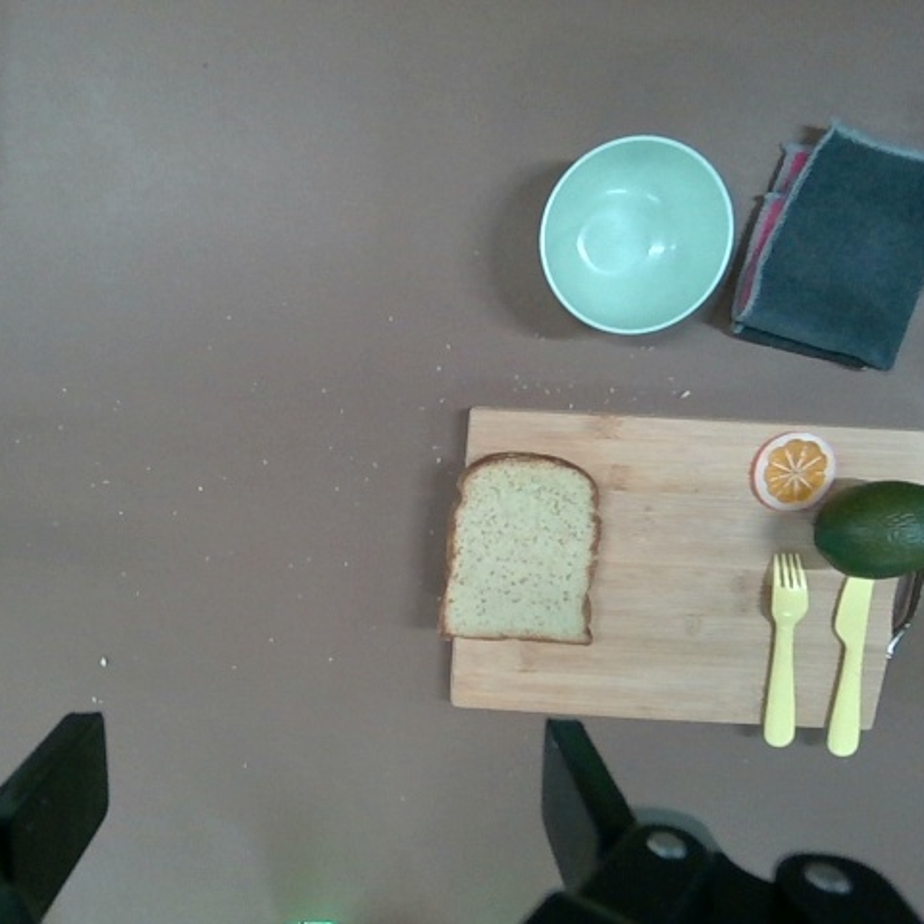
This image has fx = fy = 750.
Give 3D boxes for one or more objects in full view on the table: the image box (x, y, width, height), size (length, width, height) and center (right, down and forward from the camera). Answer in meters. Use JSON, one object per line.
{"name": "mint green bowl", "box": [539, 137, 194, 198], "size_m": [0.116, 0.115, 0.049], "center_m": [0.109, -0.147, 0.506]}

